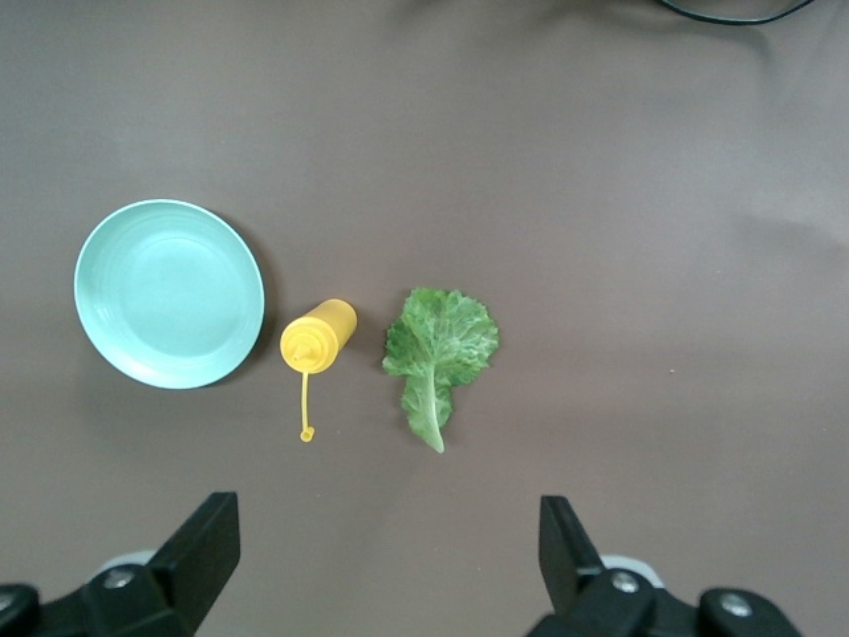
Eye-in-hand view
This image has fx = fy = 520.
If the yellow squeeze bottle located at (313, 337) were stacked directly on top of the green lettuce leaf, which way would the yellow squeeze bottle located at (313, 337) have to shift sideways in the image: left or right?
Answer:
right
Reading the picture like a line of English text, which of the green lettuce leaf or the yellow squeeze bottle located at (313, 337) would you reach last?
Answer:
the green lettuce leaf
